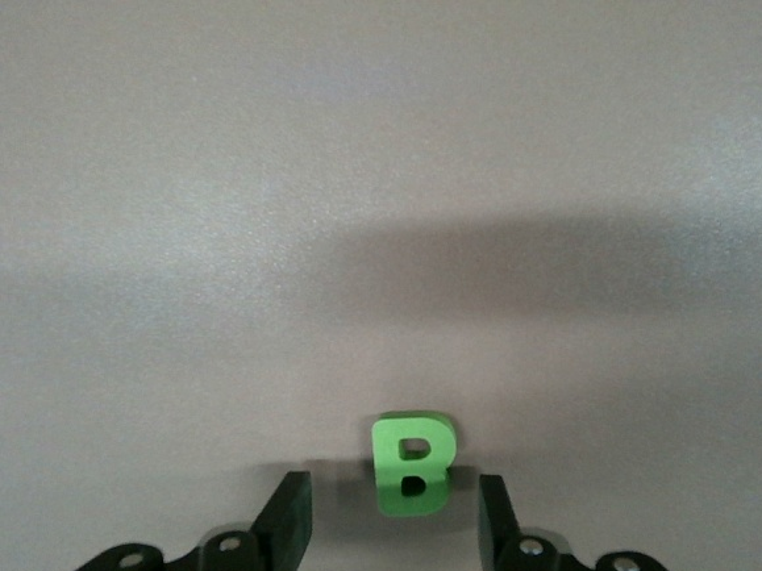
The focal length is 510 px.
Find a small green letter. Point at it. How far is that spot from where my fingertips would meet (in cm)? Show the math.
Where the fingertips would meet: at (393, 514), depth ≈ 16.4 cm
Small green letter: at (413, 444), depth ≈ 16.0 cm
Forward = object depth - fingertip depth = 16.0 - 16.4 = -0.4 cm
Right of the fingertips ≈ 0.7 cm
Down from the fingertips ≈ -2.4 cm
Distance = √(forward² + right² + down²) = √((-0.4)² + 0.7² + (-2.4)²) = 2.5 cm
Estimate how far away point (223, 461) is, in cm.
16.1
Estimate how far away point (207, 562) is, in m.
0.11
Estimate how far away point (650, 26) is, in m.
0.14
